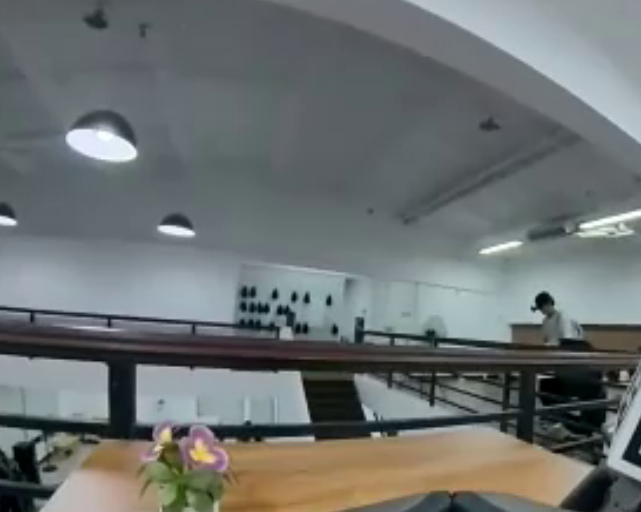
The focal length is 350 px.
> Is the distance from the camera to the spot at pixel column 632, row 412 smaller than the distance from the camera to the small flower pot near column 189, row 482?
yes
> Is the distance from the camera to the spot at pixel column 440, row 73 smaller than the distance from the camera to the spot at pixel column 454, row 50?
no
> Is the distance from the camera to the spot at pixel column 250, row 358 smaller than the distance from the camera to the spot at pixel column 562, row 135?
yes
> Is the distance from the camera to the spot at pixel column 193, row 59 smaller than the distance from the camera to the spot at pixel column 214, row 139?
yes
